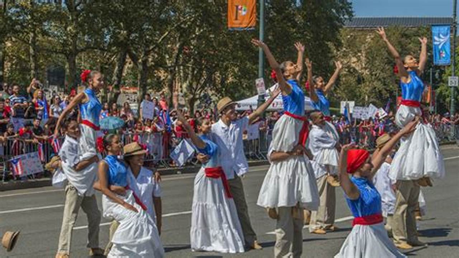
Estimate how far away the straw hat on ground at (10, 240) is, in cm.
740.2
